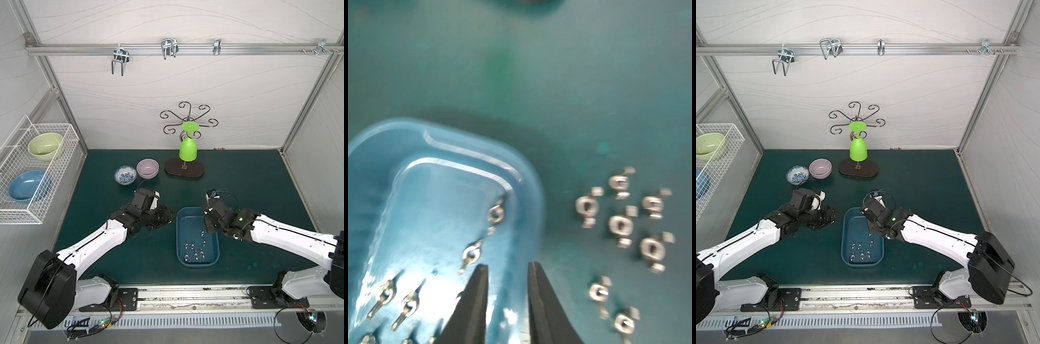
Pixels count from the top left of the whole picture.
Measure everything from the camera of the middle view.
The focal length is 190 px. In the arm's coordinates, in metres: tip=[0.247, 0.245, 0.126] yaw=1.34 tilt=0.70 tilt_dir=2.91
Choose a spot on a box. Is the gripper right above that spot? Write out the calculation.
Box: at (354, 208)
Going straight down, the gripper lands at: (496, 248)
Gap right in the picture ≈ -0.127 m
Gap up in the picture ≈ 0.035 m
Picture right, in the arm's axes = (cos(yaw), sin(yaw)) = (cos(1.34), sin(1.34)) = (0.229, 0.973)
Picture up, in the arm's axes = (-sin(yaw), cos(yaw)) = (-0.973, 0.229)
Move = gap right × picture right + gap up × picture up = -0.127 × (0.229, 0.973) + 0.035 × (-0.973, 0.229) = (-0.063, -0.116) m
Goal = tip + move = (0.247, 0.245) + (-0.063, -0.116) = (0.184, 0.129) m
Length of the move = √((-0.063)² + (-0.116)²) = 0.132 m
Lined up (within 0.02 m)? 0.132 ≥ 0.02, so no
